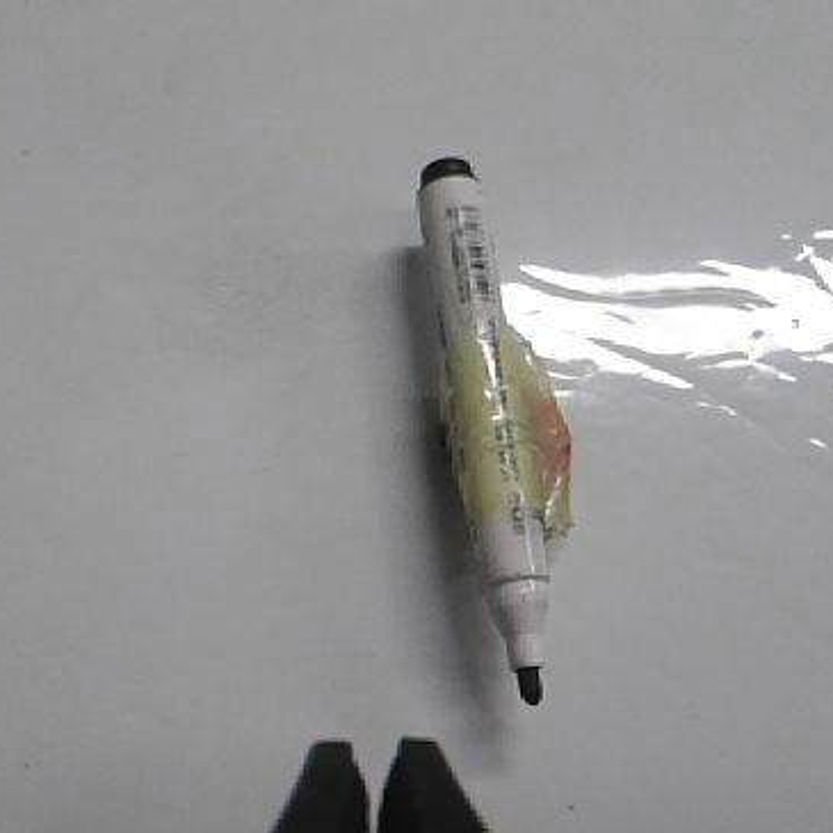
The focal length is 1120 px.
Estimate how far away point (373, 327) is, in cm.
28.0
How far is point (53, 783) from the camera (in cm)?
24.2
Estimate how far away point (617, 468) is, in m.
0.270
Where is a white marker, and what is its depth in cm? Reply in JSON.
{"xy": [487, 400], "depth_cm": 24.7}
